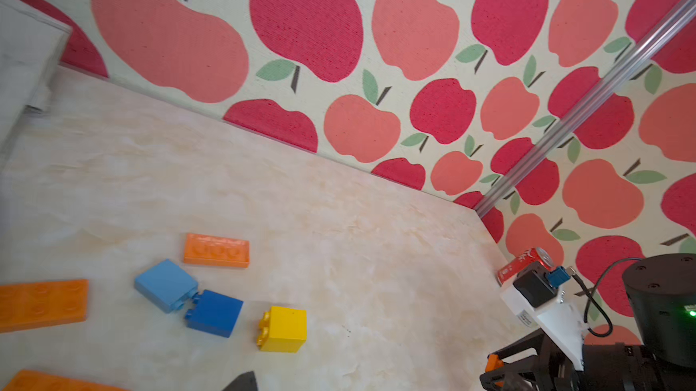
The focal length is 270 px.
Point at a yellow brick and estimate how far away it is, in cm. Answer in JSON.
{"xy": [284, 322], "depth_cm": 27.6}
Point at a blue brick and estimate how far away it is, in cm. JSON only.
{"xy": [163, 284], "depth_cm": 25.1}
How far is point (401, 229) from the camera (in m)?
0.57
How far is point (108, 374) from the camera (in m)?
0.21
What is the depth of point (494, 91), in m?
0.65
